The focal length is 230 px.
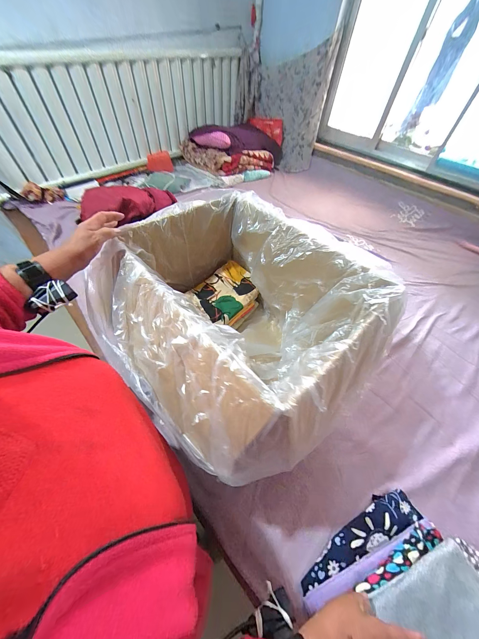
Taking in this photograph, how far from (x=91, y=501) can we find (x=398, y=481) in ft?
2.277

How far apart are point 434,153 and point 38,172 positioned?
2.395 metres

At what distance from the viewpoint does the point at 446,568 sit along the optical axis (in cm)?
40.9

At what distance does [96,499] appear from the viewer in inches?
7.68

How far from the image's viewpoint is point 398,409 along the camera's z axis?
68.0cm

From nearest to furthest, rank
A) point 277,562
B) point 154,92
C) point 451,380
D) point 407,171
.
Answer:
point 277,562 < point 451,380 < point 154,92 < point 407,171

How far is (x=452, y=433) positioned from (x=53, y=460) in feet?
2.975

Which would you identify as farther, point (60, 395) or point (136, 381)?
point (136, 381)

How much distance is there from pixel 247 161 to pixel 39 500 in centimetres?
189.7

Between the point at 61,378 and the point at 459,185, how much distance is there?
217.5 cm

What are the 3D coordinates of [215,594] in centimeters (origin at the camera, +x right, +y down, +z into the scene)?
(-5.1, 57.5, 47.7)

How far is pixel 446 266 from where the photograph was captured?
1209mm

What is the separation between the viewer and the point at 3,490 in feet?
0.498

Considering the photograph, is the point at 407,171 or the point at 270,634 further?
the point at 407,171

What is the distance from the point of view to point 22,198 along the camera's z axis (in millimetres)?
1195

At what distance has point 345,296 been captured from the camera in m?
0.489

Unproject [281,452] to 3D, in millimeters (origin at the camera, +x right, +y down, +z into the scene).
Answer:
(63, 202, 345)

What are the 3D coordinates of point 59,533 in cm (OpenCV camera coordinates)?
(-12.8, 15.2, 16.2)

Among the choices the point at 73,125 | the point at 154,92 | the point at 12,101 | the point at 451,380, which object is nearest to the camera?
the point at 451,380

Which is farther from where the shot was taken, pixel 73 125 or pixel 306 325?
pixel 73 125

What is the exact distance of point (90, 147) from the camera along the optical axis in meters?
1.342

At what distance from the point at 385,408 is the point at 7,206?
197.2 centimetres

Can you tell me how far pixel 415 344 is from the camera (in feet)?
2.760
